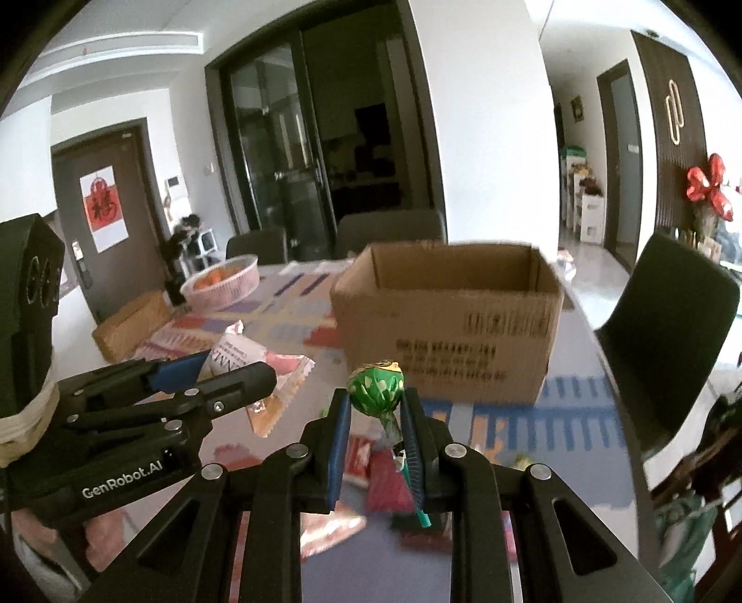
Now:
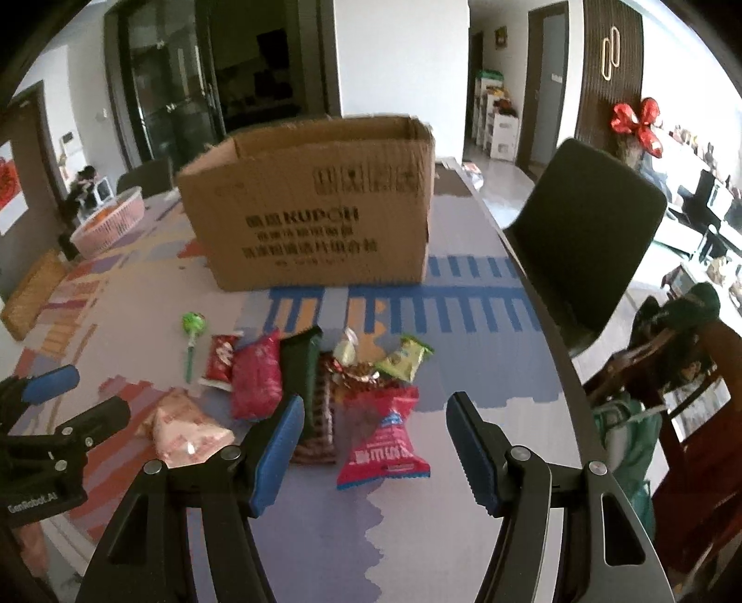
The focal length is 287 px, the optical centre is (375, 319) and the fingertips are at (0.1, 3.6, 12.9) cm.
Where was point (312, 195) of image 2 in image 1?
[460, 332]
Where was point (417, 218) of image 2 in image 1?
[542, 357]
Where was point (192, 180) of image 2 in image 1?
[347, 299]
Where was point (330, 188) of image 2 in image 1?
[476, 329]
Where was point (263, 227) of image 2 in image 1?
[410, 351]
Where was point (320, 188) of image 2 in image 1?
[467, 328]
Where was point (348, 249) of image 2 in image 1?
[481, 377]
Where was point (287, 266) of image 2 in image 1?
[423, 382]
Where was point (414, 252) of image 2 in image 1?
[534, 382]
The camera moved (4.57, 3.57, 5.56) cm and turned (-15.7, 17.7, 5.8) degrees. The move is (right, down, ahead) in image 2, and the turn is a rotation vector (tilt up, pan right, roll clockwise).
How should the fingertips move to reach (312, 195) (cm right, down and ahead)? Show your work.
Match in image 1: (460, 332)
Lens distortion: too large to triangulate
Depth by eye ≈ 21.4 cm
Right of the camera ≈ -5.1 cm
Down from the camera ≈ -10.1 cm
Offset = (right, down, depth) - fingertips = (-5.1, -10.1, 21.4) - (0.1, 3.6, 12.9) = (-5.2, -13.7, 8.5) cm
If I closed now, would that point be between the fingertips? no
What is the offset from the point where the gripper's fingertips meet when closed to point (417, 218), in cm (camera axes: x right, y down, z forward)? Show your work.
Match in image 1: (542, 357)
Lens distortion: too large to triangulate
Depth by eye ≈ 23.0 cm
Right of the camera ≈ 3.6 cm
Down from the camera ≈ -8.6 cm
Offset = (right, down, depth) - fingertips = (3.6, -8.6, 23.0) - (0.1, 3.6, 12.9) = (3.5, -12.2, 10.1) cm
If I closed now, would that point be between the fingertips? no
